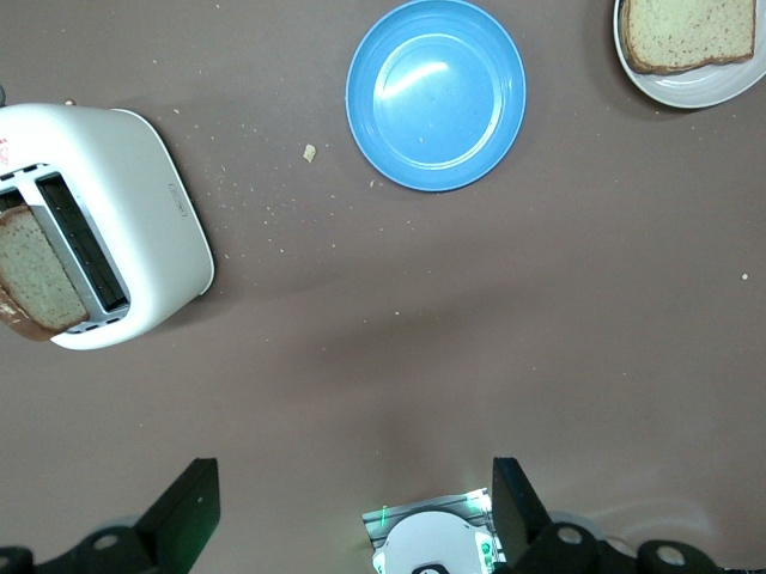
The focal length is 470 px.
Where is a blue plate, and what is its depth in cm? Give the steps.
Location: (437, 84)
Endpoints: (346, 95), (524, 95)
Apparent size = 524 − 346 = 178 px
Actual size ≈ 19.8 cm
Depth = focal length × actual size / apparent size = 470 × 19.8 / 178 = 52.3 cm
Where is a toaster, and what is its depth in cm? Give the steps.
Location: (93, 172)
Endpoints: (56, 105), (145, 331)
Apparent size = √((145 − 56)² + (331 − 105)²) = 243 px
Actual size ≈ 21.1 cm
Depth = focal length × actual size / apparent size = 470 × 21.1 / 243 = 40.8 cm
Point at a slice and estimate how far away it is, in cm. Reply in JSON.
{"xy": [41, 304], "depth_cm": 38.2}
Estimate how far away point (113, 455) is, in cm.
67.3
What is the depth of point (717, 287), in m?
0.60
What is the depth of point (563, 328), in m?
0.62
